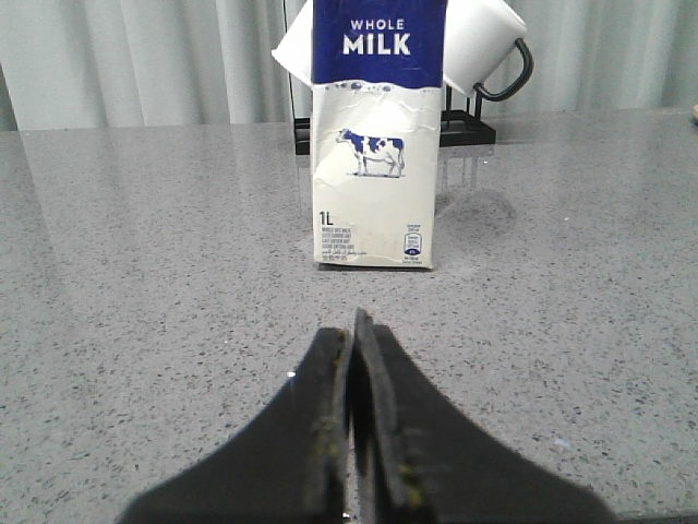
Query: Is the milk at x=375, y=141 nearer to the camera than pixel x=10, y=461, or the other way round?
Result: Pixel x=10, y=461.
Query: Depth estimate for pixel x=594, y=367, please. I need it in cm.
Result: 24.3 cm.
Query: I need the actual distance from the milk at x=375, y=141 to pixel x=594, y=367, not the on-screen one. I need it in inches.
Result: 6.2 in.
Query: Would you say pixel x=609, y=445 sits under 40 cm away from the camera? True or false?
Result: True.
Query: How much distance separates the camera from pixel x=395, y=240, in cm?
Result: 32.1 cm.
